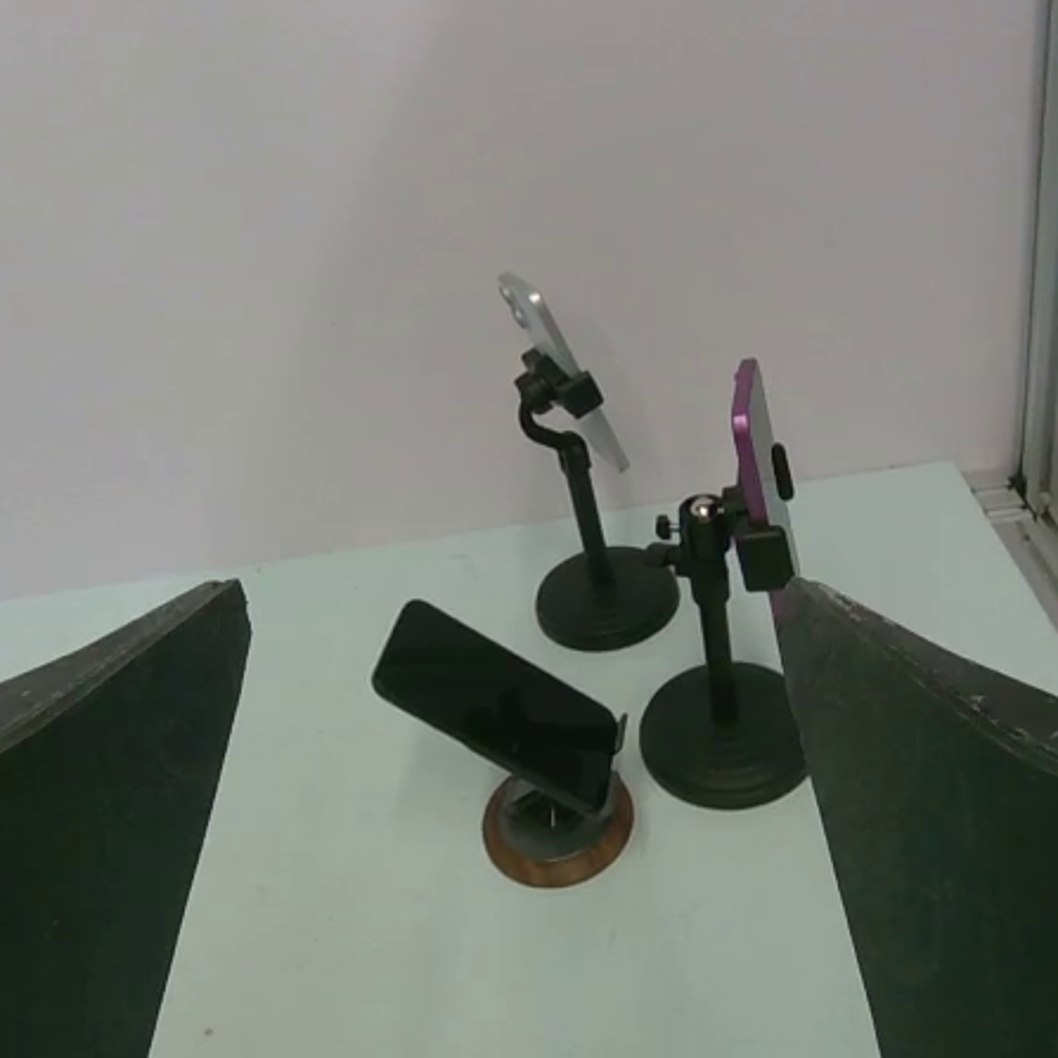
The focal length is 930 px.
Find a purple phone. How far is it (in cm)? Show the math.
Pixel: (768, 488)
Opposite edges: (749, 358), (770, 525)
Apparent size = sqrt((770 - 749)**2 + (525 - 358)**2) = 168 px
Real size ~ 8.4 cm
Distance from the camera = focal length * real size / apparent size = 930 * 8.4 / 168 = 46.5 cm
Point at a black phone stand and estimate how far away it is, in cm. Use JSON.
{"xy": [720, 739], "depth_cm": 56.6}
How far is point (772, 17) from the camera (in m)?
0.609
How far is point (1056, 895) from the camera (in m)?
0.074
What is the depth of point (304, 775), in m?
0.648
